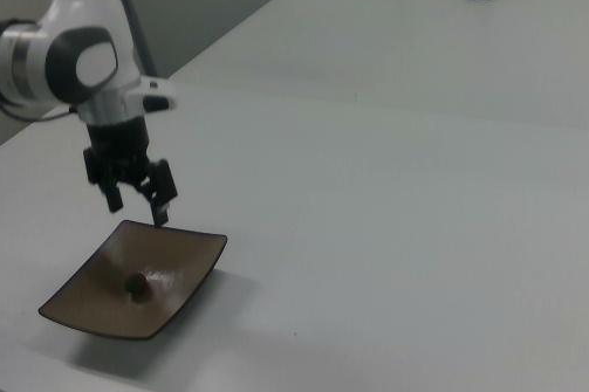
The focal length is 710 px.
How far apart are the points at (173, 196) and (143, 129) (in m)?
0.101
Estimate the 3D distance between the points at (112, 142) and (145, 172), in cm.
7.1
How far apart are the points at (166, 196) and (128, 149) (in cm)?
8.3
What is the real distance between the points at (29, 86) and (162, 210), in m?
0.270
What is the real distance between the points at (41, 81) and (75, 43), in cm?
5.6
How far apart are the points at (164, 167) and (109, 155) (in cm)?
7.4
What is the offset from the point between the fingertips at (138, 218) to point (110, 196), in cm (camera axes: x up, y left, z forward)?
3.2, 4.2, 0.4
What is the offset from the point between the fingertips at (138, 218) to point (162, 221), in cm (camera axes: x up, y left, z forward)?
-0.1, -4.4, -3.9
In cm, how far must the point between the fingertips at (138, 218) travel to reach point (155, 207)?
6.1
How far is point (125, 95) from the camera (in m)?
0.915
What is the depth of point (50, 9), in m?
0.838
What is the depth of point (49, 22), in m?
0.822
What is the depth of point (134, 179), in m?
0.975
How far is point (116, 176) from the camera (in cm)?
100.1
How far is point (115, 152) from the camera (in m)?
0.946
